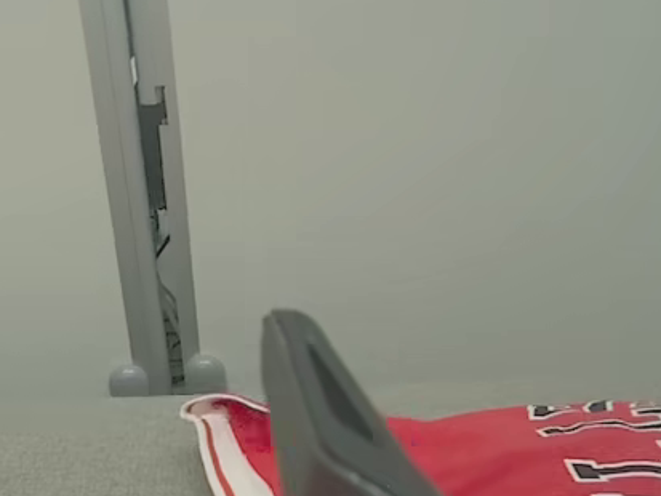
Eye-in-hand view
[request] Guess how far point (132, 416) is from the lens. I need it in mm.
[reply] 441
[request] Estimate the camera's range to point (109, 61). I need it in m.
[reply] 0.643
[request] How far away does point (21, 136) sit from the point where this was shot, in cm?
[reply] 64.8
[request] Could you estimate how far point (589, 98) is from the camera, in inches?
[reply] 28.2
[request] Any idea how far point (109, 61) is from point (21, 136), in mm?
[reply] 102
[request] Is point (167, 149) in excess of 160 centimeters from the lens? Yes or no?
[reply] no
